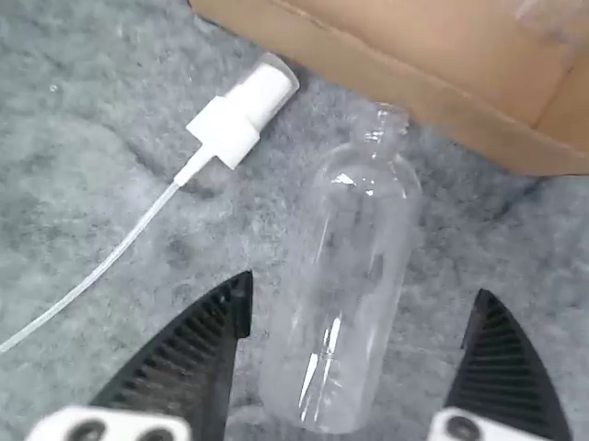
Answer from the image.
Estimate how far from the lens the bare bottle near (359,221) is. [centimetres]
17.1
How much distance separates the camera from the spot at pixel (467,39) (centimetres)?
16.6
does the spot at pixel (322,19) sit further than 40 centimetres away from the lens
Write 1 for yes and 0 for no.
0
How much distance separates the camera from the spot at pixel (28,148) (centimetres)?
16.6
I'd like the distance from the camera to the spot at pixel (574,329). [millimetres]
178
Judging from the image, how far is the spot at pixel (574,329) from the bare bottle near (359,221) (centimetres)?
10.4
